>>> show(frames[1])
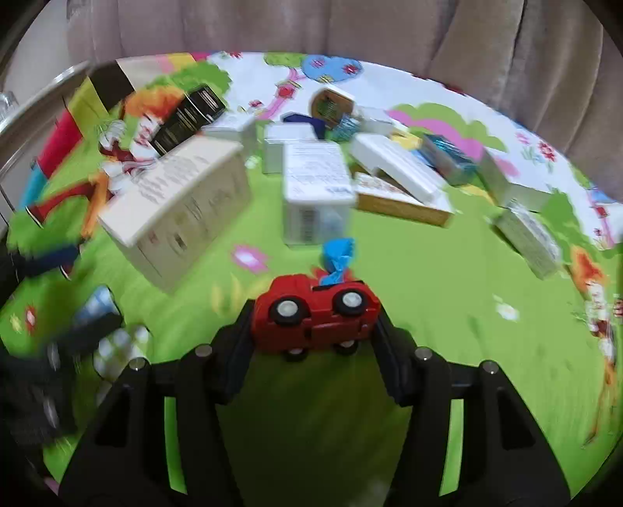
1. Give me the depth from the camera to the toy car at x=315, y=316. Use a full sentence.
In this image, the depth of the toy car at x=315, y=316 is roughly 9.1cm.
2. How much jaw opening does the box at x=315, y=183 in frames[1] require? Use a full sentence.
The true width of the box at x=315, y=183 in frames[1] is 3.9cm.
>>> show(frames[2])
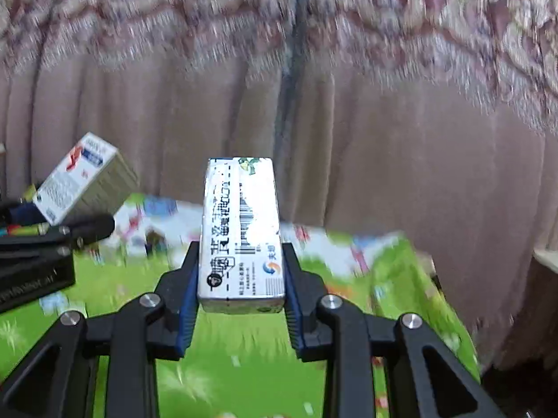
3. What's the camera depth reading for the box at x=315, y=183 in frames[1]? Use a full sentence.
In camera coordinates, the box at x=315, y=183 in frames[1] has a depth of 13.2cm.
